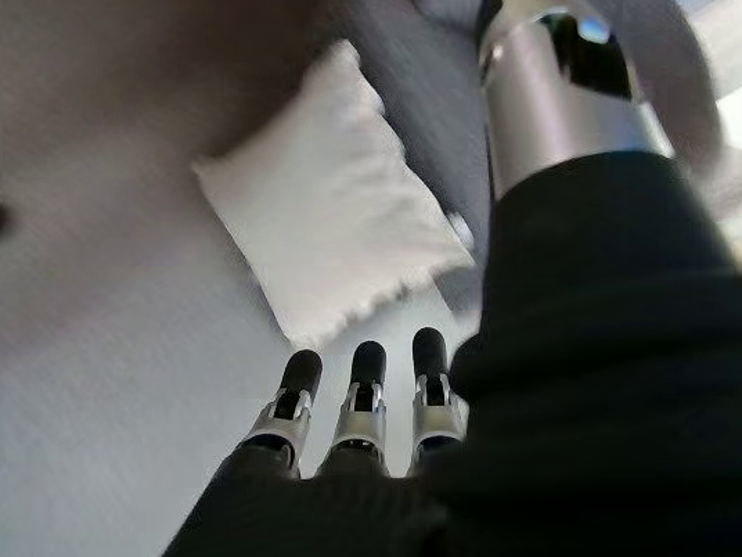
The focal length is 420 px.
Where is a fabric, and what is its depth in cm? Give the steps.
Pixel: (338, 229)
Endpoints: (277, 117), (380, 301)
Apparent size = sqrt((380 - 277)^2 + (301 - 117)^2) = 211 px
True size ≈ 33.5 cm
Distance = focal length * true size / apparent size = 420 * 33.5 / 211 = 66.7 cm
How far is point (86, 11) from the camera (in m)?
0.773
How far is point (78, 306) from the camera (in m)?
0.592
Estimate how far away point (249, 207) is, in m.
0.687
